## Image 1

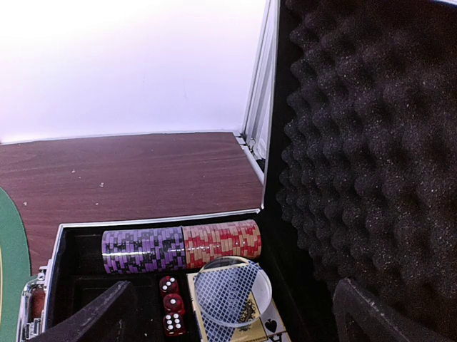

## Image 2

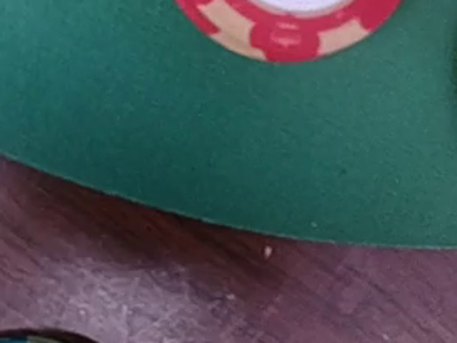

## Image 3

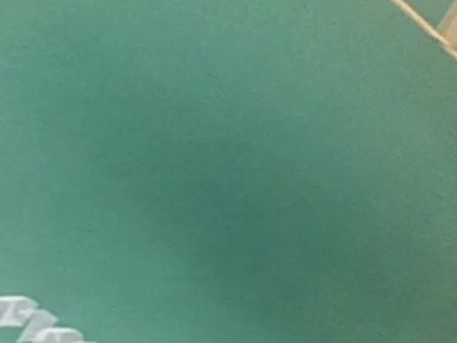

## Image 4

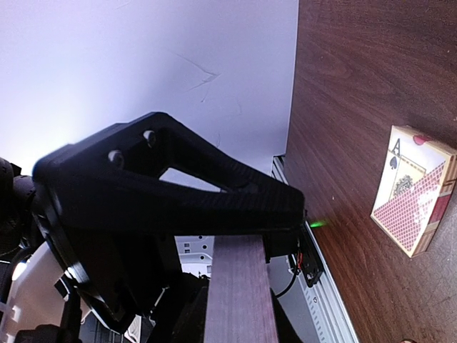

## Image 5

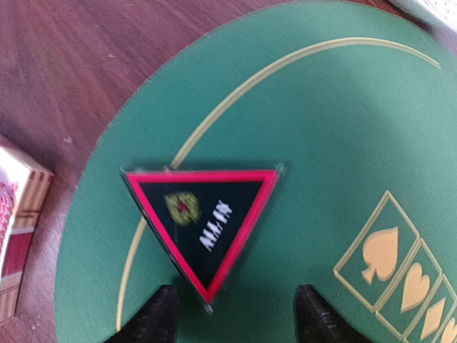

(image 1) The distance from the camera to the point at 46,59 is two hundred eighty-two millimetres.
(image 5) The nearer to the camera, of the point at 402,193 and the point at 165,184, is the point at 165,184.
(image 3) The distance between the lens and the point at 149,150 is one hundred eighty-four millimetres.
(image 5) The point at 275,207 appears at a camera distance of one hundred seven millimetres.
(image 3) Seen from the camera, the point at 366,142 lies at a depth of one hundred ninety-seven millimetres.
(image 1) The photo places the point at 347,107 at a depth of one hundred seven millimetres.
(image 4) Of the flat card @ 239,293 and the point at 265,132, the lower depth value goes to the flat card @ 239,293.
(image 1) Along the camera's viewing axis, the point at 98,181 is two hundred ninety-three millimetres out.
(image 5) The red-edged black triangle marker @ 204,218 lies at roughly ninety-two millimetres from the camera.
